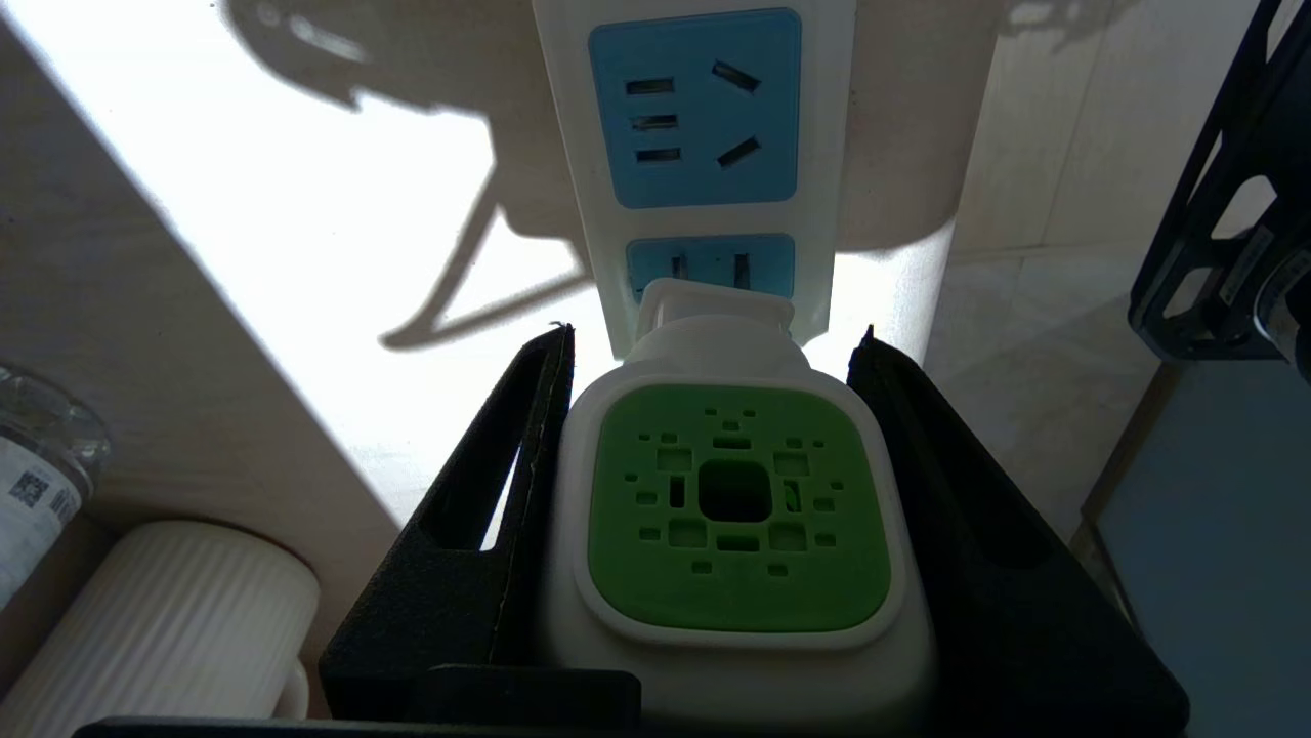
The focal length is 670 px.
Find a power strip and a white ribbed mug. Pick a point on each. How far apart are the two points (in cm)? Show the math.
Power strip: at (699, 83), depth ~ 11.1 cm
White ribbed mug: at (179, 631), depth ~ 26.4 cm
Gap across the image ~ 24.9 cm
Depth gap = 26.4 - 11.1 = 15.3 cm
Total distance = sqrt(gap across the image**2 + depth gap**2) = sqrt(24.9**2 + 15.3**2) = 29.2 cm
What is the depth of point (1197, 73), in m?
0.873
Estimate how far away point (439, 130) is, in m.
0.151
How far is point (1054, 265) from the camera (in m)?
1.069
